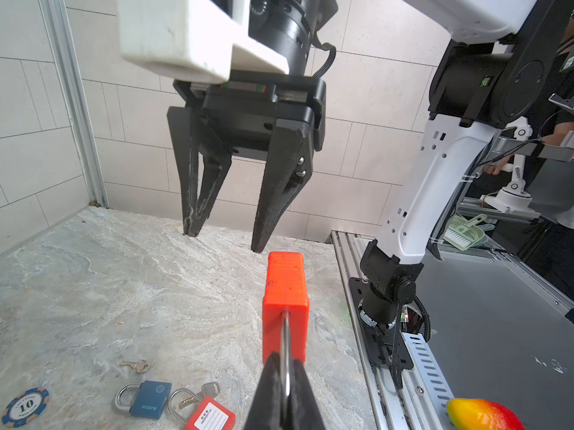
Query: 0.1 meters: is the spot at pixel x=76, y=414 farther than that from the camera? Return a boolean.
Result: true
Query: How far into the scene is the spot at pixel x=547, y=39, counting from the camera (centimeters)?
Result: roughly 25.0 centimeters
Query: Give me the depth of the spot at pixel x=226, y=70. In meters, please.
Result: roughly 0.095 meters
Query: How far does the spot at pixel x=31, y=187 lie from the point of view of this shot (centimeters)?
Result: roughly 54.0 centimeters
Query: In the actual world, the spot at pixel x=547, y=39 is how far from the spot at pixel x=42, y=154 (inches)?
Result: roughly 34.9 inches
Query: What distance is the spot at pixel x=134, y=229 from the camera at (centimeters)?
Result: roughly 61.2 centimeters
